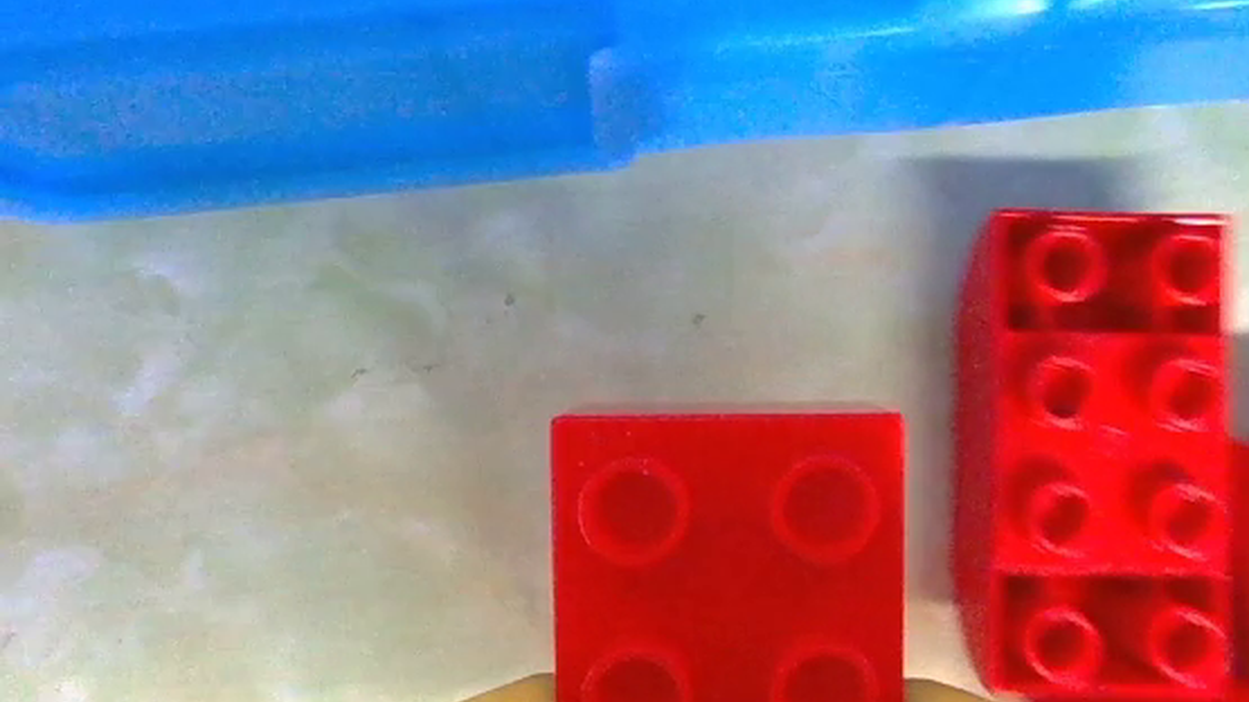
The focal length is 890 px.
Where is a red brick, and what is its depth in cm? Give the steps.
Pixel: (728, 667)
Opposite edges: (555, 675), (902, 673)
Size in pixels = √((902 - 555)² + (675 - 673)²) = 347 px
Actual size ≈ 3.0 cm
Distance from the camera = focal length × actual size / size in pixels = 890 × 3.0 / 347 = 7.7 cm
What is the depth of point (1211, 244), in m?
0.11
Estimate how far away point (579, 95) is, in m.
0.09
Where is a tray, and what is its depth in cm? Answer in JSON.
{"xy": [451, 59], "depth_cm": 8.3}
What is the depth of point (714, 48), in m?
0.08
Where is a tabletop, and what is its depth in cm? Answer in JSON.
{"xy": [295, 444], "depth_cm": 13.1}
